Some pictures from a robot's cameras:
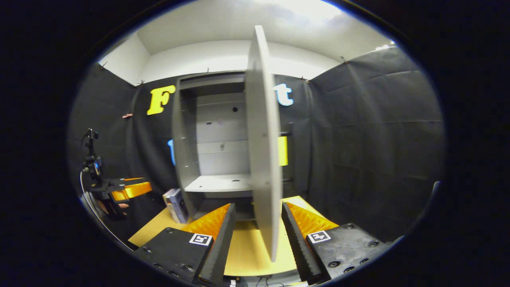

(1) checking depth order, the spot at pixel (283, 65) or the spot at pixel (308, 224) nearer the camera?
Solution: The spot at pixel (308, 224) is nearer.
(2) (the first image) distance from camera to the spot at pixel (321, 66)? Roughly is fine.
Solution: Looks like 135 centimeters.
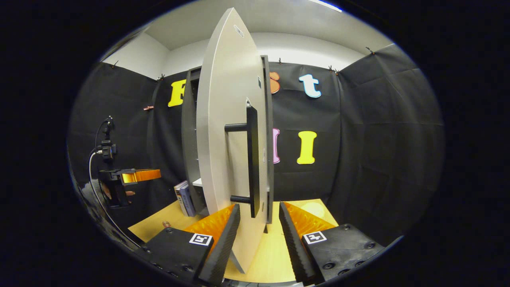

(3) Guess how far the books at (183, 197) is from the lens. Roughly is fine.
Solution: Close to 62 centimeters.
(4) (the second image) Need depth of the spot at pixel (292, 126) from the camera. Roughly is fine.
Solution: The depth is 95 centimeters.
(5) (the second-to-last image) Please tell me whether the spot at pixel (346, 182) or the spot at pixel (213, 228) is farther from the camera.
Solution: The spot at pixel (346, 182) is the farther one.
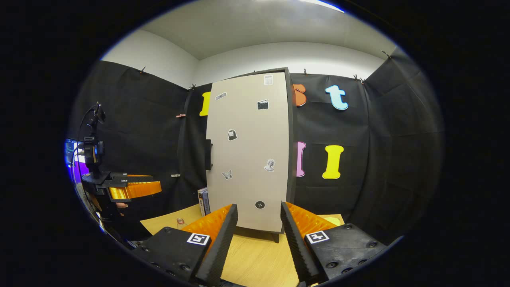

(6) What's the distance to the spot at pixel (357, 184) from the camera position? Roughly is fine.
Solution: It's 75 centimeters away.
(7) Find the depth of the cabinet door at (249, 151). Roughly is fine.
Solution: Roughly 49 centimeters from the viewpoint.
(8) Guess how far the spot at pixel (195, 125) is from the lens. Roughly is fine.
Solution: The depth is 120 centimeters.
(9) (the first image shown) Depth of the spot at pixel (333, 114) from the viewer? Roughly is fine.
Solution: 94 centimeters, roughly.
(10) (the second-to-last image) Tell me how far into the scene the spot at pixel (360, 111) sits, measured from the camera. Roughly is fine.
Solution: Around 70 centimeters.
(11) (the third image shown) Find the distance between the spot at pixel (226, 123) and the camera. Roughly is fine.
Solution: Depth: 53 centimeters.
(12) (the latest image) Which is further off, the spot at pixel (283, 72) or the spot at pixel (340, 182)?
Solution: The farther one is the spot at pixel (340, 182).
